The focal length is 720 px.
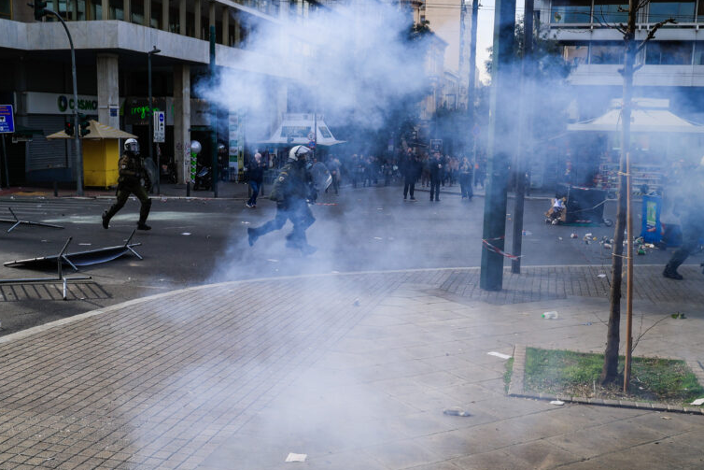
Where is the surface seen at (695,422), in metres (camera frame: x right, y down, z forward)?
(2.39, 1.31, 5.09)

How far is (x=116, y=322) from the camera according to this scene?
24.5 ft

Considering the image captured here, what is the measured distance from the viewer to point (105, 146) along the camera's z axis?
1101 inches

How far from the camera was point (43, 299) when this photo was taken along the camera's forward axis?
339 inches

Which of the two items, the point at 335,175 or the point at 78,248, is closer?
the point at 78,248

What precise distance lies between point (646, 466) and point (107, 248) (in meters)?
9.17

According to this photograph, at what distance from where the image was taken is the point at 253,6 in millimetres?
32333

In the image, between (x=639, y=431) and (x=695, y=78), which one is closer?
(x=639, y=431)

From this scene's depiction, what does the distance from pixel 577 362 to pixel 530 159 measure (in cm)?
1365

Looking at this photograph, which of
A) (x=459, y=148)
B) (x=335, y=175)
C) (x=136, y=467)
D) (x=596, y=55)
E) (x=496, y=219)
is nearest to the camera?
(x=136, y=467)

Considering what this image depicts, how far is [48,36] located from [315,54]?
54.6 ft

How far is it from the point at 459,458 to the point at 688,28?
148 feet

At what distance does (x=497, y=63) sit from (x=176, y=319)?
4.95 m

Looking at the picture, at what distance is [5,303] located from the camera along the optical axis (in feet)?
27.5

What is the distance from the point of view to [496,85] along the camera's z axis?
9.33 meters

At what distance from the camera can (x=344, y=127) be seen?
70.7ft

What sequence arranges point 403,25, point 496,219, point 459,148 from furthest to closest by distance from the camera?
point 459,148, point 403,25, point 496,219

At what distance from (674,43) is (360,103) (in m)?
31.1

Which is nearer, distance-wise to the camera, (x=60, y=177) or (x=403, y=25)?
(x=403, y=25)

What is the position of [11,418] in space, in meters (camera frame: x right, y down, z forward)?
(-2.33, 1.25, 4.83)

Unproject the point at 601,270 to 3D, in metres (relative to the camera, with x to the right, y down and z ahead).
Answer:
(3.94, 0.57, 11.57)

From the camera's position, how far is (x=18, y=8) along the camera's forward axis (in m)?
29.7

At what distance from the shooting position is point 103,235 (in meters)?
14.4
